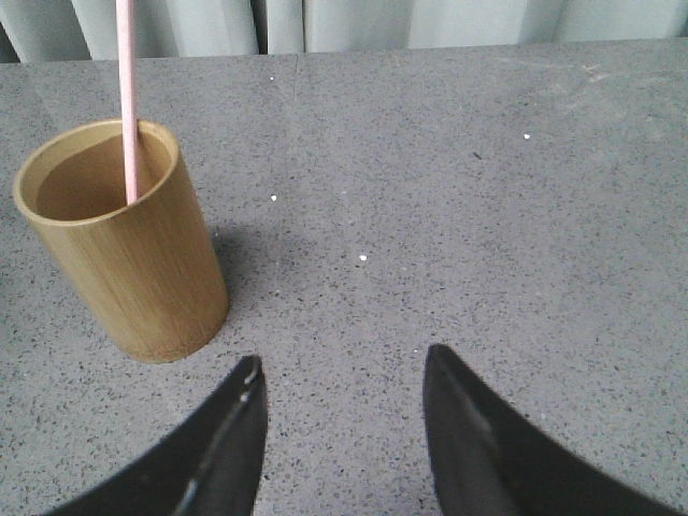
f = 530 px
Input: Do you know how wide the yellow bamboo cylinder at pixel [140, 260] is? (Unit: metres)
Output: 0.075 metres
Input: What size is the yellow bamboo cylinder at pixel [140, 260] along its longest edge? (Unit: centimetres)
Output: 14.6 centimetres
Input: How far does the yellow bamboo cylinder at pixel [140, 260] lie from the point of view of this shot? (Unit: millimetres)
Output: 262 millimetres
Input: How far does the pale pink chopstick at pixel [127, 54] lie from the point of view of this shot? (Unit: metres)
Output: 0.275 metres
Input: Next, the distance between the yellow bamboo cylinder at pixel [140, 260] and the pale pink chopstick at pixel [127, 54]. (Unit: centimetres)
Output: 10.7 centimetres
